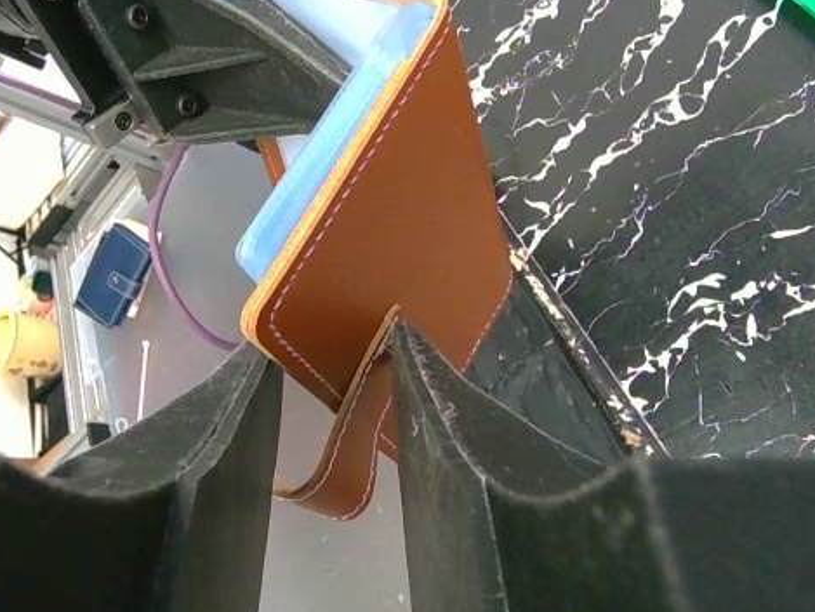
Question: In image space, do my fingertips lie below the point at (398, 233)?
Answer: Yes.

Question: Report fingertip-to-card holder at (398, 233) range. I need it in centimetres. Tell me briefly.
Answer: Approximately 2.7 centimeters.

